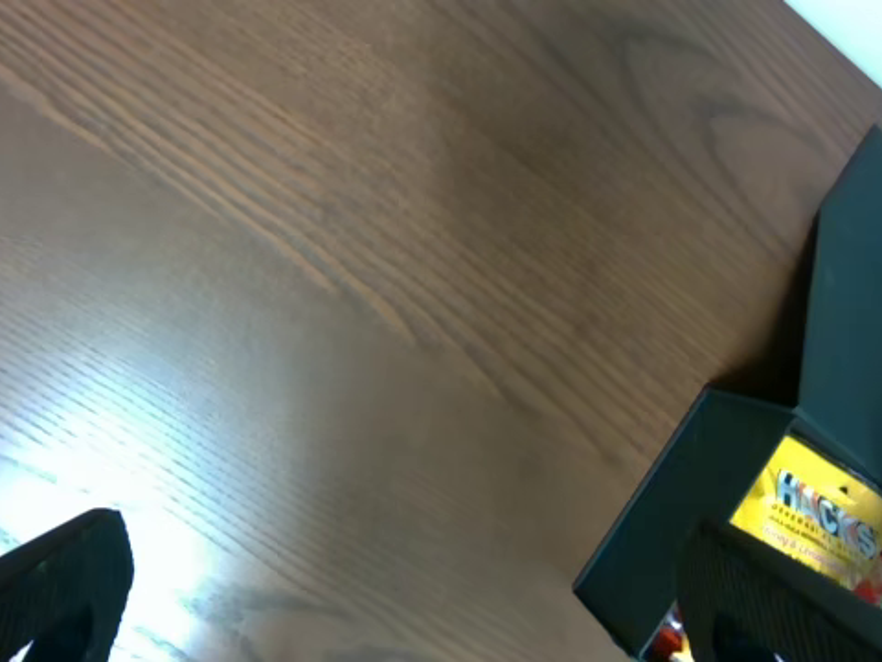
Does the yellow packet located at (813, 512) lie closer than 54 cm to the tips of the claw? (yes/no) Yes.
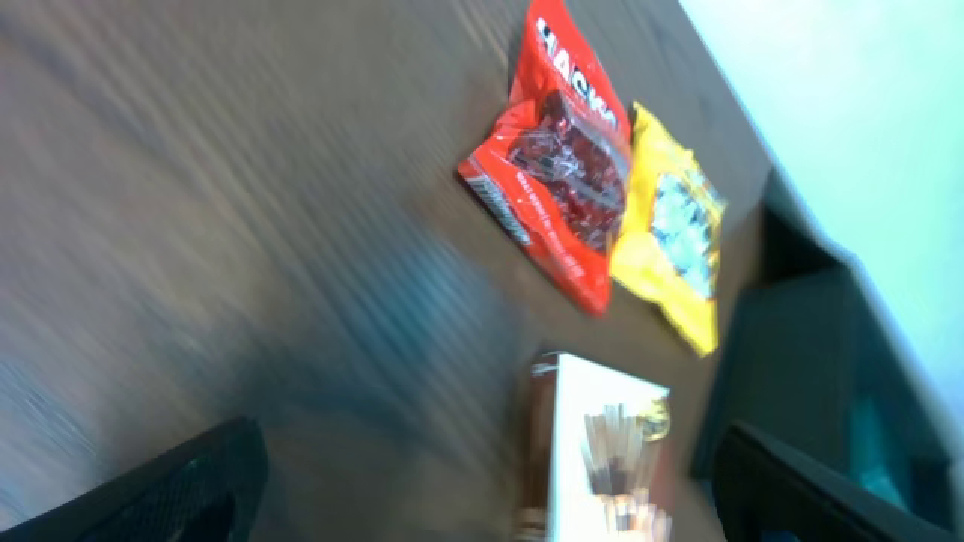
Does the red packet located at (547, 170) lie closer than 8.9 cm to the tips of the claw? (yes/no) No.
